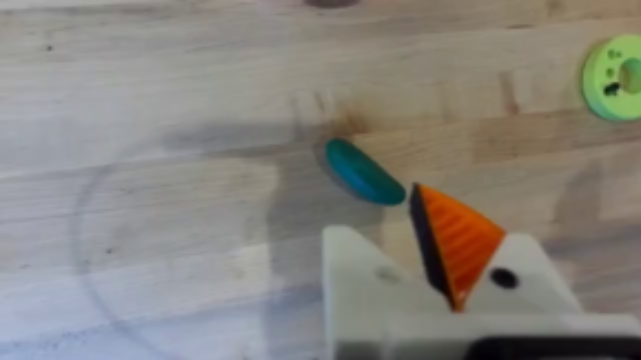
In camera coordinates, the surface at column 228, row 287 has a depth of 34 centimeters.
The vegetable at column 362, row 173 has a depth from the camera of 33 centimeters.
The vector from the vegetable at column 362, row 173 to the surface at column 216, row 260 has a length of 16 centimeters.
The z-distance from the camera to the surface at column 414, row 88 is 37 centimeters.
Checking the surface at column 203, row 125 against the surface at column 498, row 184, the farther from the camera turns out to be the surface at column 498, row 184.
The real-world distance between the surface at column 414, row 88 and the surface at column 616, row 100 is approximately 22 centimeters.
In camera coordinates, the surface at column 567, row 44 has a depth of 39 centimeters.
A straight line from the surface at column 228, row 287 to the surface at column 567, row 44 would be 43 centimeters long.
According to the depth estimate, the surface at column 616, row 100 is 38 centimeters from the camera.
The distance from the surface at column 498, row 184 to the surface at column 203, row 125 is 30 centimeters.
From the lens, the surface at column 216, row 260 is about 34 centimeters away.
